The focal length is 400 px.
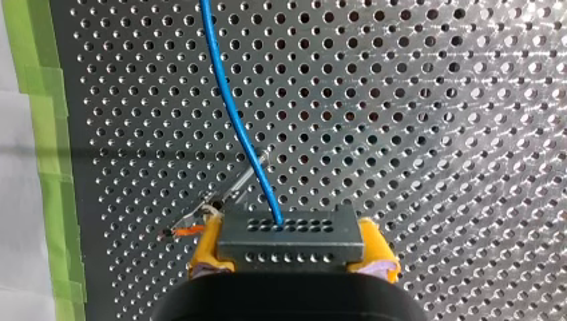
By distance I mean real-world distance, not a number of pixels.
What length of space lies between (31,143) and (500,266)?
0.469m

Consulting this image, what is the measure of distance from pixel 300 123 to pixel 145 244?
210 mm

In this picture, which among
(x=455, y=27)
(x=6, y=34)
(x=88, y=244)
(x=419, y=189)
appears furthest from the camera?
(x=88, y=244)

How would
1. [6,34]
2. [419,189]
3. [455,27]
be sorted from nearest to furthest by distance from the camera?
1. [455,27]
2. [419,189]
3. [6,34]

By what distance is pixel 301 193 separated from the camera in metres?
0.375

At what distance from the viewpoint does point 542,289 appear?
361mm

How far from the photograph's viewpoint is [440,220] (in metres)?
0.359

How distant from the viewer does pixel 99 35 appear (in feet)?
1.205

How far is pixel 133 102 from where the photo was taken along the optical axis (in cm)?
37.9

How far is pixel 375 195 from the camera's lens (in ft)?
1.192

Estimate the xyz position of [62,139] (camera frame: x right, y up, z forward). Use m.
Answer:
(-0.223, 0.032, 0.405)

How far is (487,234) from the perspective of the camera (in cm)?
35.7

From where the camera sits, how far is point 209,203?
0.849 ft

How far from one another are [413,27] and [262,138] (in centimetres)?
15.7

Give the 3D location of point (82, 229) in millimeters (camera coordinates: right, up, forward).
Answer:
(-217, -62, 432)

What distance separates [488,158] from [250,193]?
0.691ft

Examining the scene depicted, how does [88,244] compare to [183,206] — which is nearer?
[183,206]

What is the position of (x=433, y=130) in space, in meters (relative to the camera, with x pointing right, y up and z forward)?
(0.126, 0.035, 0.341)

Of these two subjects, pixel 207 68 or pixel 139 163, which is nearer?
pixel 207 68

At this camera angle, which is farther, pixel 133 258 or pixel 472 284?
pixel 133 258

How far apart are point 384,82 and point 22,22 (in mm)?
338

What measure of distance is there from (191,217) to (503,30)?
269 millimetres

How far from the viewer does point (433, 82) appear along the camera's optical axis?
32.8 centimetres
